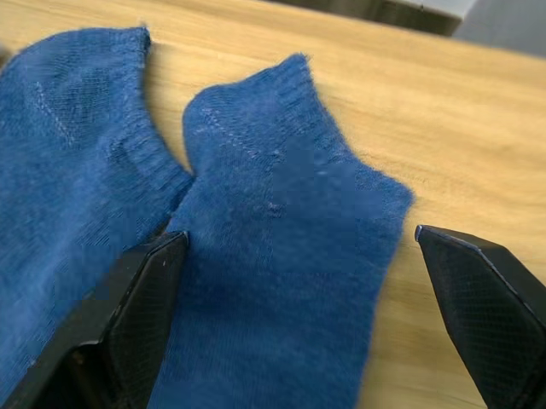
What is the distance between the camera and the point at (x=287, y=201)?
about 11.2 cm
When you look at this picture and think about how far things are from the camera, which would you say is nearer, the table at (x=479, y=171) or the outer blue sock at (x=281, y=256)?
the outer blue sock
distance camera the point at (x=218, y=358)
about 9.5 cm
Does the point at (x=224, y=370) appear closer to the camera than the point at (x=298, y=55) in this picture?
yep
